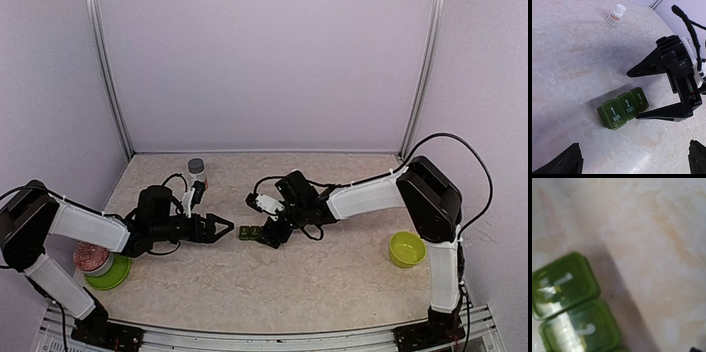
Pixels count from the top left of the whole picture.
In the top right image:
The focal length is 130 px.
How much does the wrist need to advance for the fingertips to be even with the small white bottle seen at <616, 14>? About 29.2 centimetres.
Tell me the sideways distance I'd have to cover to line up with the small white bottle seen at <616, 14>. Looks like 4.6 centimetres left.
